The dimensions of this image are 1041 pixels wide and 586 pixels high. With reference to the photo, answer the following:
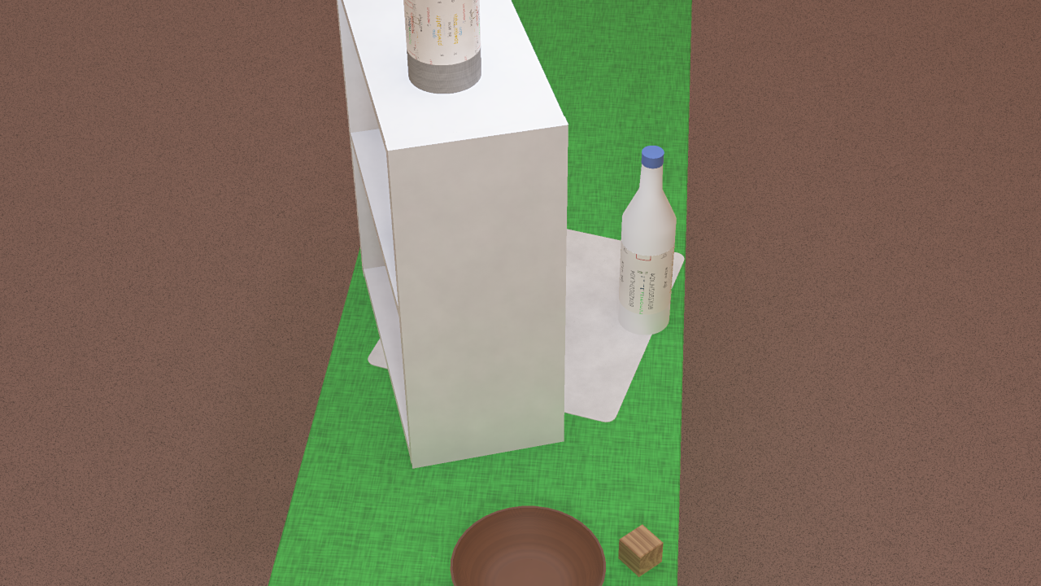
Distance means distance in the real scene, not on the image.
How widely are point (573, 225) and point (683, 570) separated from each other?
2.401 feet

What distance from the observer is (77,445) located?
3.10 m

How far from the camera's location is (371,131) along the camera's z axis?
7.331 feet

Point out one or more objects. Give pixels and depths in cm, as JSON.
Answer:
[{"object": "bottle", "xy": [646, 251], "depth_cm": 220.2}]

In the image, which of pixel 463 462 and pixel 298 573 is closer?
pixel 298 573

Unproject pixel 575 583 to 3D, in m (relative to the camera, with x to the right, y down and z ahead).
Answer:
(0.068, 0.359, 1.951)

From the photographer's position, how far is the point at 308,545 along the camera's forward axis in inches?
79.13

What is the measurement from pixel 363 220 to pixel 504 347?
1.419ft

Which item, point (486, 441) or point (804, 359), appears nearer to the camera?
point (486, 441)

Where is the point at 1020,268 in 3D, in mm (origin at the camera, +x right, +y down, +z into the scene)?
(1105, -55, 3484)

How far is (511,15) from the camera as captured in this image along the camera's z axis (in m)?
1.99

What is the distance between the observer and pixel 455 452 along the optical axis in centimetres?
210.7

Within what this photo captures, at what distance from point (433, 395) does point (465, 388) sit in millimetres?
43

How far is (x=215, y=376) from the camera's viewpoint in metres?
3.24

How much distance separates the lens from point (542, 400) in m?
2.08

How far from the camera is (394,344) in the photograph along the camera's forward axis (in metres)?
2.27

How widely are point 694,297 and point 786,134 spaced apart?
26.29 inches

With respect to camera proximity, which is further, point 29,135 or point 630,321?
point 29,135
